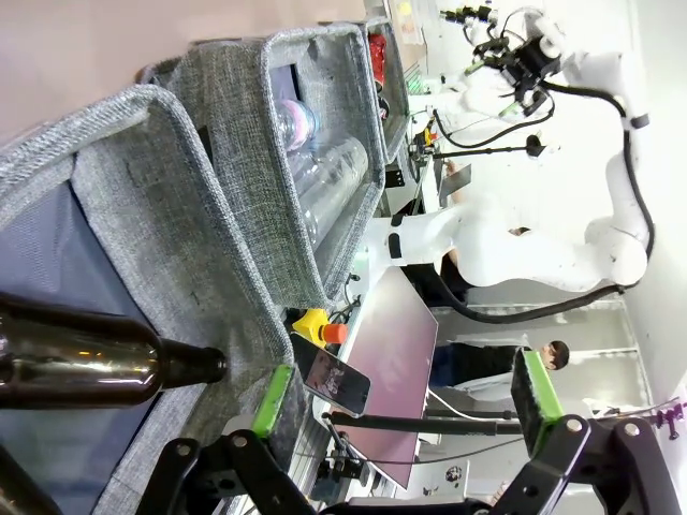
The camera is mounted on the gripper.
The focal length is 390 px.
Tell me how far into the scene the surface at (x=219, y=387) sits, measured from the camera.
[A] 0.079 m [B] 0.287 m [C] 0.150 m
B
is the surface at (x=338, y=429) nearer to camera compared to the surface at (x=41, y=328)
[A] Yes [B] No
B
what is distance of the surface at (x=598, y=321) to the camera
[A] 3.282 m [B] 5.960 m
A
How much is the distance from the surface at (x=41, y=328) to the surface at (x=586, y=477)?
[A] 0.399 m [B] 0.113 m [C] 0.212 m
C
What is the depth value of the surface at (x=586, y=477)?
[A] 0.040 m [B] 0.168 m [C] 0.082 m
C
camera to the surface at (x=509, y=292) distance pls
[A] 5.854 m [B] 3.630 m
B
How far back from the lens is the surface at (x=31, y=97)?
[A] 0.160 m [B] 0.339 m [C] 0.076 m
A
